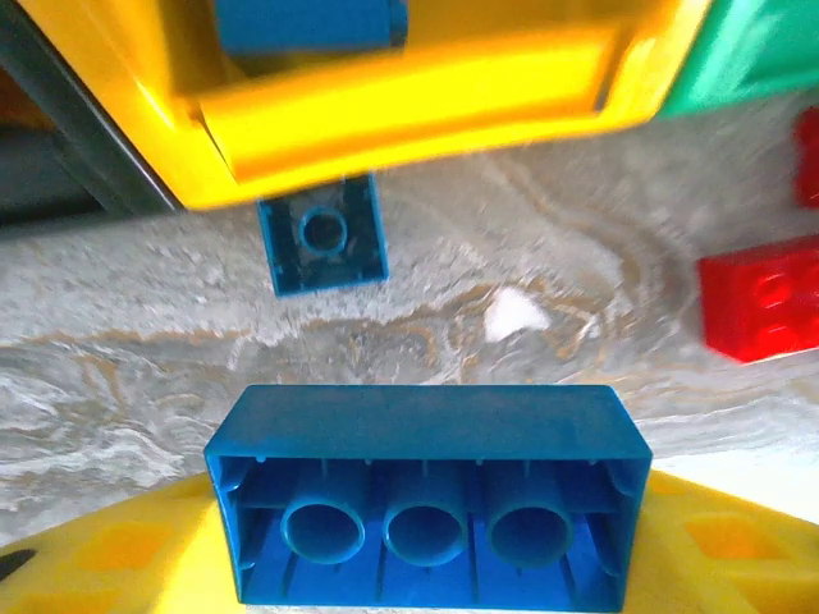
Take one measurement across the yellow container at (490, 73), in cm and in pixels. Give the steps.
Real span ≈ 12.1 cm
Edge pixels: (103, 104), (659, 104)
Span in pixels = 659 - 103 = 556 px
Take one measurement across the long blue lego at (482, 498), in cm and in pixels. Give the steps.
Real span ≈ 6.2 cm
Edge pixels: (218, 497), (640, 499)
Span in pixels = √((640 - 218)² + (499 - 497)²) = 422 px
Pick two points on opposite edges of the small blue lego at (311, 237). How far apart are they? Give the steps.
Real span ≈ 3.2 cm
Edge pixels: (265, 246), (380, 226)
Span in pixels = √((380 - 265)² + (246 - 226)²) = 117 px
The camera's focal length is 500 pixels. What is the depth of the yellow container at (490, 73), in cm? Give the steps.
Distance from the camera = focal length × real span / span in pixels = 500 × 12.1 / 556 = 10.9 cm
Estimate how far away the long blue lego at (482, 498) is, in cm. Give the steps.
Distance from the camera = focal length × real span / span in pixels = 500 × 6.2 / 422 = 7.3 cm
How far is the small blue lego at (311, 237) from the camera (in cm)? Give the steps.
Distance from the camera = focal length × real span / span in pixels = 500 × 3.2 / 117 = 13.7 cm
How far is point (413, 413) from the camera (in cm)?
7.8
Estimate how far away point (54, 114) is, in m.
0.10
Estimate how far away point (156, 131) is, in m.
0.10
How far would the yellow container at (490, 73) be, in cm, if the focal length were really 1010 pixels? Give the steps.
Distance from the camera = focal length × real span / span in pixels = 1010 × 12.1 / 556 = 22.0 cm
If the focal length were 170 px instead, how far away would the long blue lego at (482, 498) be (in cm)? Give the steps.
Distance from the camera = focal length × real span / span in pixels = 170 × 6.2 / 422 = 2.5 cm
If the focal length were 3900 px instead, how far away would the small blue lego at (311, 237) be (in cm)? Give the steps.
Distance from the camera = focal length × real span / span in pixels = 3900 × 3.2 / 117 = 106.7 cm
